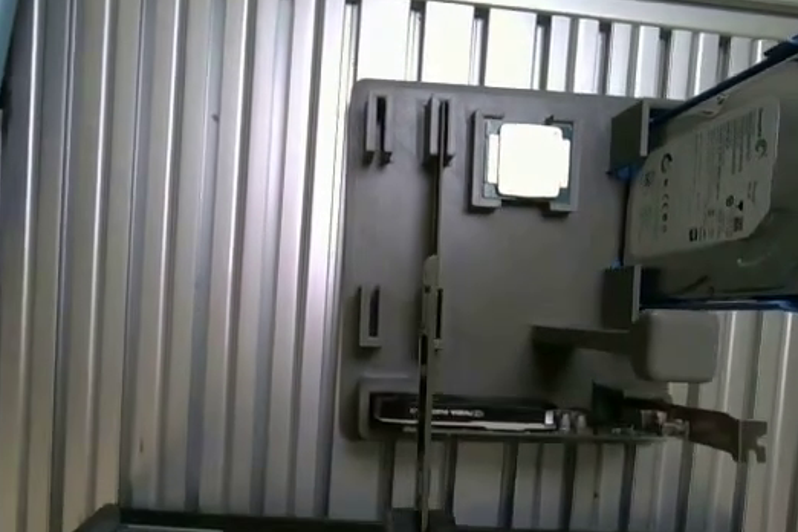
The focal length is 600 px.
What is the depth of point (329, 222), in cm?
36.5
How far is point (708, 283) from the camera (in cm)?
29.1
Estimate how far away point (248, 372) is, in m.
0.37
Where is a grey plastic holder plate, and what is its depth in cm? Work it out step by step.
Pixel: (525, 268)
Opposite edges: (344, 259), (615, 259)
Size in pixels = 615 - 344 = 271 px
True size ~ 16.8 cm
Depth = focal length * true size / size in pixels = 600 * 16.8 / 271 = 37.2 cm
